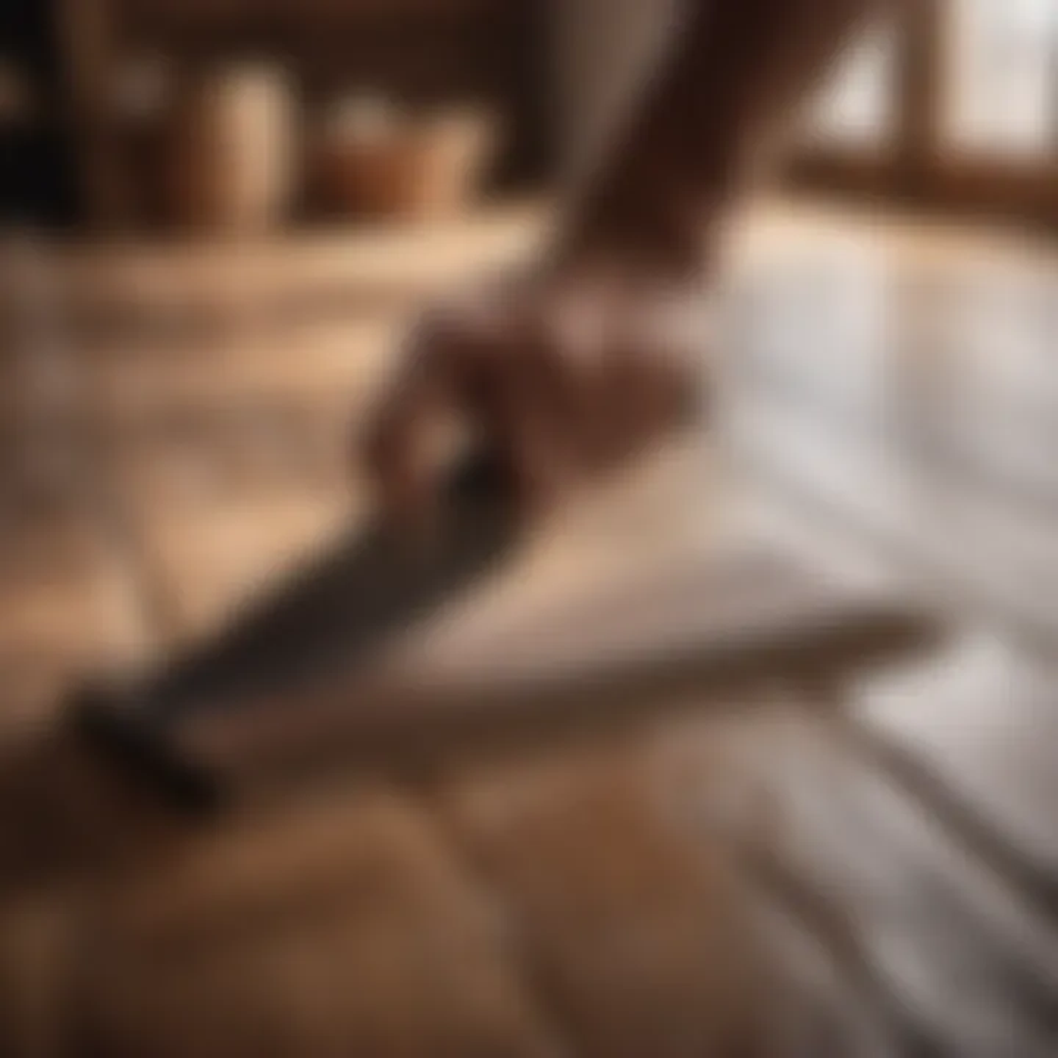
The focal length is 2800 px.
(1) From this vantage point, how far off is the container on shelf at <400, 159>? I need it in meters. Roughly is fine.
Solution: 3.9 m
